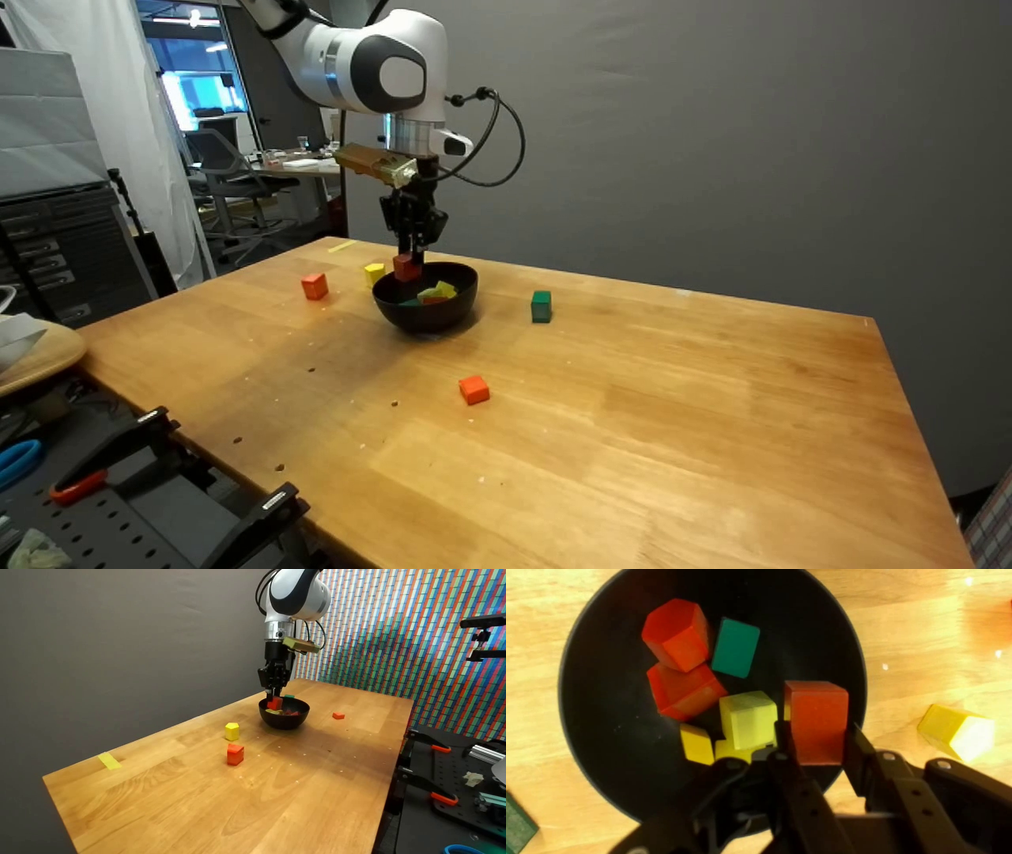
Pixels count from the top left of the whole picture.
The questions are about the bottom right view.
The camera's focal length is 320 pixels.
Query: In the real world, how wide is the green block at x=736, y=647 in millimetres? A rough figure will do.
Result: 25 millimeters or so.
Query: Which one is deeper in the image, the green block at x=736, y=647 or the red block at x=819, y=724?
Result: It's the green block.
